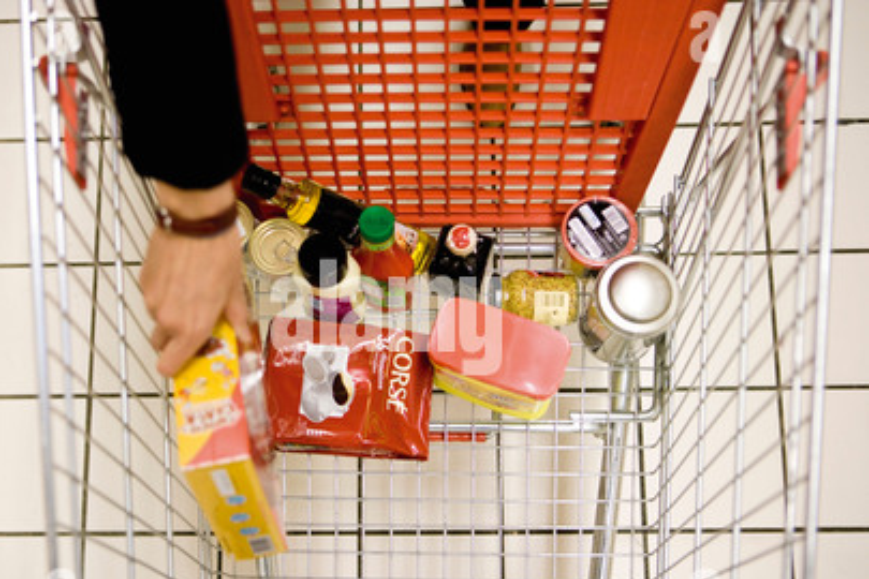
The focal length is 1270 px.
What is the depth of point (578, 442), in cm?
136.8
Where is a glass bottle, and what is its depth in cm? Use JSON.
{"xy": [307, 202], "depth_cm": 117.5}
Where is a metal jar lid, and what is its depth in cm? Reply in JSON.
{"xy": [638, 297], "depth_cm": 111.8}
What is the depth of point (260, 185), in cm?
116.8
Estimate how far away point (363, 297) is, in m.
1.173
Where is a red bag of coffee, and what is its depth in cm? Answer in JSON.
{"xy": [348, 389], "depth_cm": 115.3}
